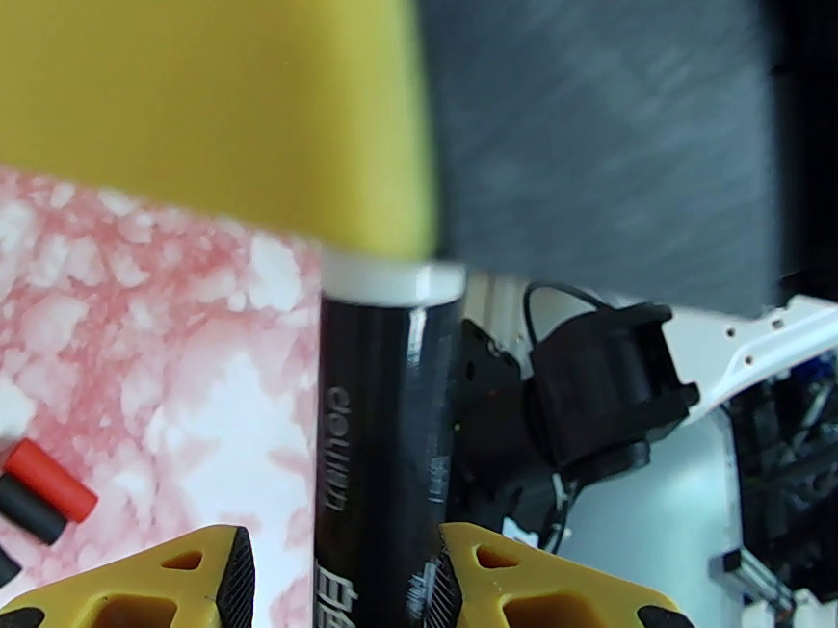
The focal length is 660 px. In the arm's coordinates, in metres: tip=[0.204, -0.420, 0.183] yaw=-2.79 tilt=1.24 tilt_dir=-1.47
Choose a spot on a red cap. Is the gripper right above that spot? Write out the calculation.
Red cap: pixel (31, 465)
Going straight down, the gripper lands at: (33, 589)
Error right in the image ≈ -0.010 m
Error up in the image ≈ 0.047 m
Image right, in the arm's axes = (cos(yaw), sin(yaw)) = (cos(-2.79), sin(-2.79)) = (-0.939, -0.344)
Image up, in the arm's axes = (-sin(yaw), cos(yaw)) = (0.344, -0.939)
Move = error right × image right + error up × image up = -0.010 × (-0.939, -0.344) + 0.047 × (0.344, -0.939) = (0.026, -0.041) m
Goal = tip + move = (0.204, -0.420) + (0.026, -0.041) = (0.230, -0.461) m
Distance to move = √(0.026² + (-0.041)²) = 0.049 m
Lined up (within 0.02 m)? 0.049 ≥ 0.02, so no
